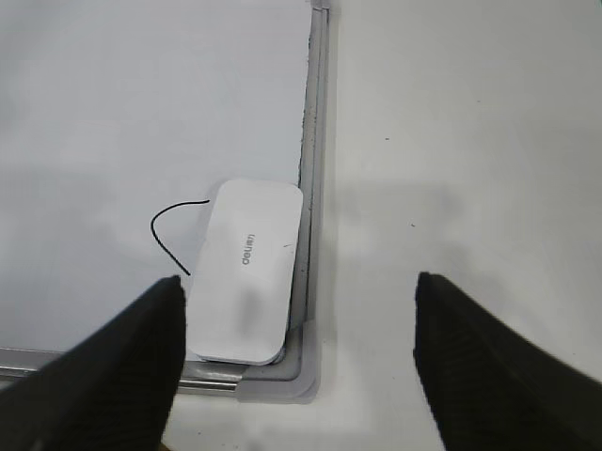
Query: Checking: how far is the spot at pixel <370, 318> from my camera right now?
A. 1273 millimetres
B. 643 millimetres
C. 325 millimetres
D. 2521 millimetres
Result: C
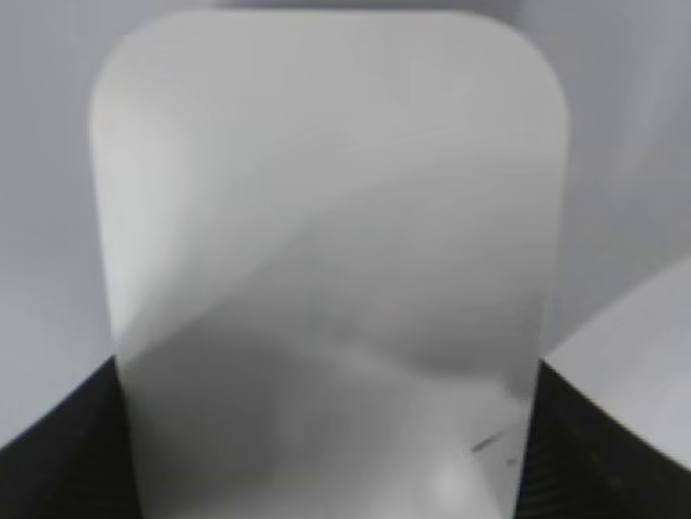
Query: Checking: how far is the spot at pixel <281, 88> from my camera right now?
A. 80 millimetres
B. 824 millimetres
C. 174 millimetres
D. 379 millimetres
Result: A
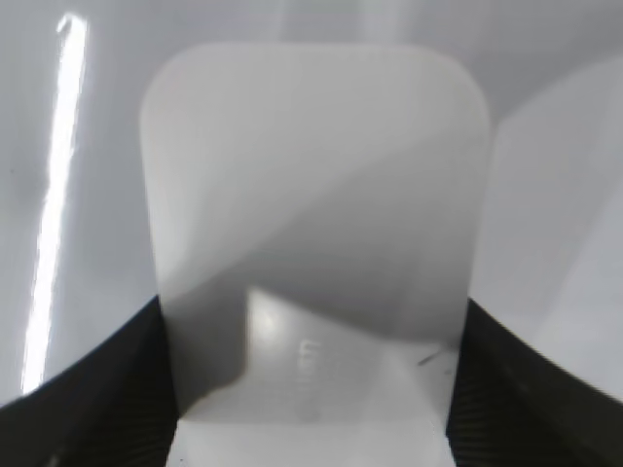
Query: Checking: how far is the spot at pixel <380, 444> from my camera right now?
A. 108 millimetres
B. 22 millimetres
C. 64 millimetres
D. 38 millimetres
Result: A
